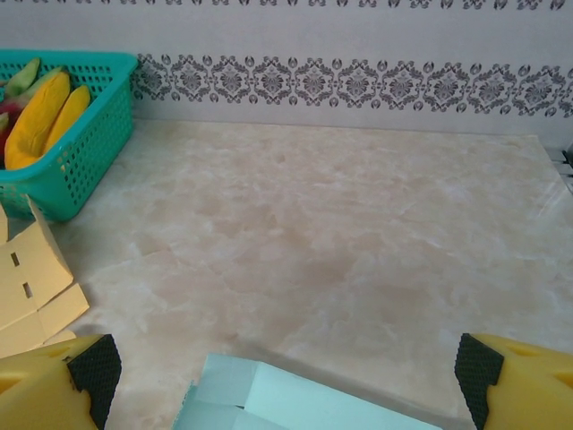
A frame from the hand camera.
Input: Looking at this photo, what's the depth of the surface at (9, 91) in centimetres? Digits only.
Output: 47.7
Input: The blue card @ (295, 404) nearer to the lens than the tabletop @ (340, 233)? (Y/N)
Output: Y
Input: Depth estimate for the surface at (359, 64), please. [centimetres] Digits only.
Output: 46.4
